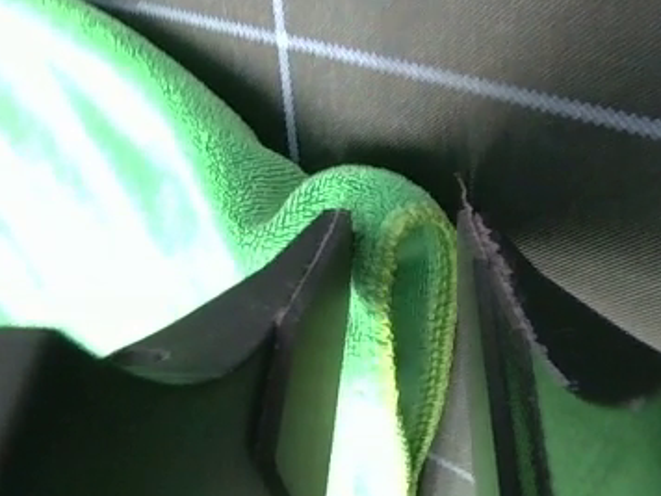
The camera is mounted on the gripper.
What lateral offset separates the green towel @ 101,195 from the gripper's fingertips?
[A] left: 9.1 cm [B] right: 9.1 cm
A
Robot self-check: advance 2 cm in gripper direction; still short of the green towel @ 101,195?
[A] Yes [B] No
A
